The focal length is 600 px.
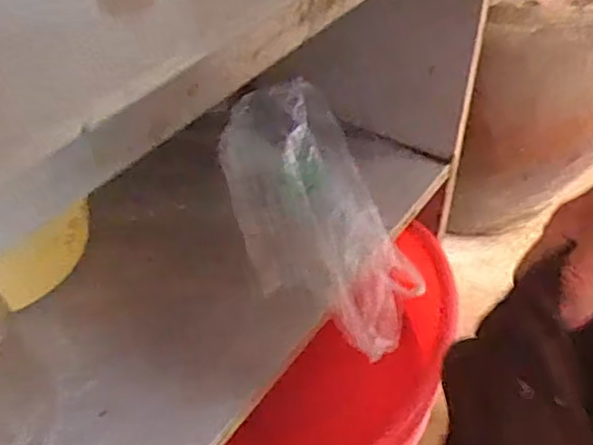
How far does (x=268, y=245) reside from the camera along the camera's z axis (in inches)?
23.11

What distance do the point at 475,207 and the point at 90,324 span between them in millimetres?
682

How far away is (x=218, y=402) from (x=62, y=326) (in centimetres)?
16.5

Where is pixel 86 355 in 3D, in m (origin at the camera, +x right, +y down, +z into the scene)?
(-0.184, 0.117, 0.531)

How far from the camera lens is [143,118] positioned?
242mm

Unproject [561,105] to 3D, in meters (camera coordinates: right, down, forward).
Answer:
(0.398, -0.176, 0.880)

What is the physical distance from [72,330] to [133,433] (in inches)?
4.89

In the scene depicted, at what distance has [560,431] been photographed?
0.925ft

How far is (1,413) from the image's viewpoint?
480 millimetres

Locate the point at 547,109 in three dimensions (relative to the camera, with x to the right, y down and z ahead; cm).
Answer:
(37.8, -16.9, 88.4)

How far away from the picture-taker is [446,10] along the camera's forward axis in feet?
2.165

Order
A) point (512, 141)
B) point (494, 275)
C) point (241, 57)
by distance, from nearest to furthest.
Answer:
point (241, 57), point (512, 141), point (494, 275)

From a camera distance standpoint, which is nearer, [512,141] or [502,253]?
[512,141]

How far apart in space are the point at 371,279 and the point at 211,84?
1.119ft

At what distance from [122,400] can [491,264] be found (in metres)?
0.827

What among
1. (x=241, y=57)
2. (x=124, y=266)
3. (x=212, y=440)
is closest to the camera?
(x=241, y=57)

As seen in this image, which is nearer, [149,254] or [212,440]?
[212,440]

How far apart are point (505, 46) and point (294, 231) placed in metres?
0.428

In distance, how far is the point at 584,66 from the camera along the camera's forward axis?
32.86 inches

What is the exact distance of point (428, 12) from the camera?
658mm

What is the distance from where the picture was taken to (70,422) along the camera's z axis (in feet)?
1.600

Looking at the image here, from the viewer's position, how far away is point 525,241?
116.5 centimetres

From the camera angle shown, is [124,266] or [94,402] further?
[124,266]
